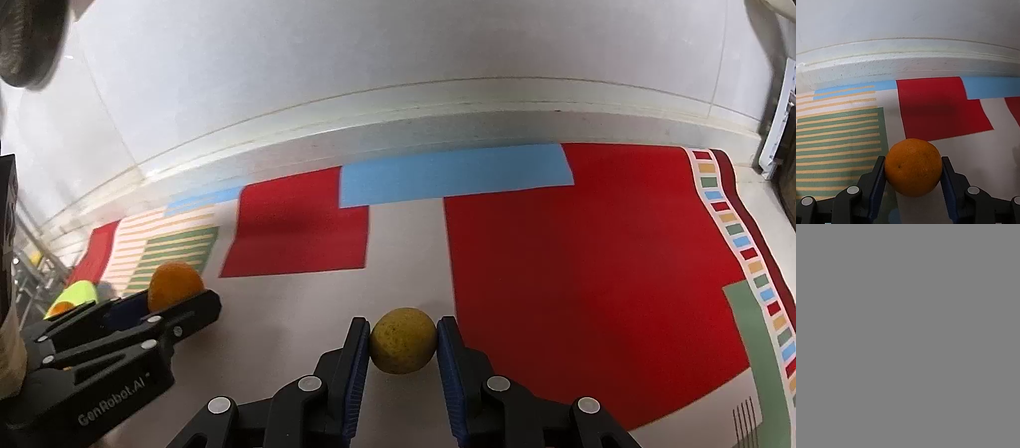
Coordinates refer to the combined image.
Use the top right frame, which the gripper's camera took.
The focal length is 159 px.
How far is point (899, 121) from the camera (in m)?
0.17
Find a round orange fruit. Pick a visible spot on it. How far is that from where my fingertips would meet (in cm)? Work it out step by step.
Where the fingertips would meet: pixel (912, 161), depth ≈ 13.1 cm
Round orange fruit: pixel (913, 167), depth ≈ 9.3 cm
Forward = object depth − fingertip depth = 9.3 − 13.1 = -3.8 cm
Right of the fingertips ≈ 0.1 cm
Down from the fingertips ≈ -0.6 cm
Total distance = √(forward² + right² + down²) = √((-3.8)² + 0.1² + (-0.6)²) = 3.8 cm
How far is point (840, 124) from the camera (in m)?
0.16
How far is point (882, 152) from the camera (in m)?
0.14
